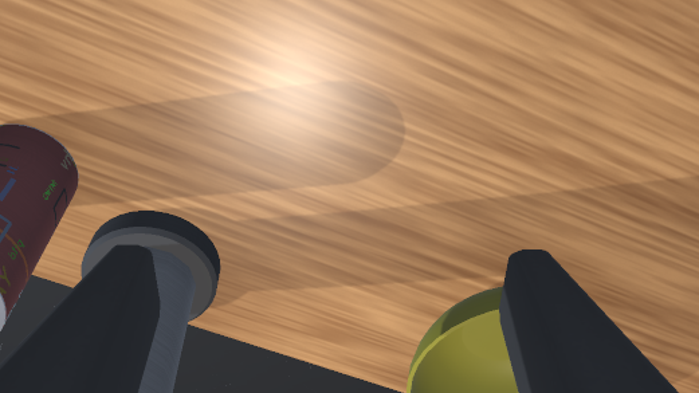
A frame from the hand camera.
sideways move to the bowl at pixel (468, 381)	Right: 105 mm
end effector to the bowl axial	269 mm
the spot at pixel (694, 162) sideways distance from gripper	Right: 226 mm
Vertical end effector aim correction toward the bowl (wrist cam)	Down
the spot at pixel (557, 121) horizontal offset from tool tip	Right: 135 mm
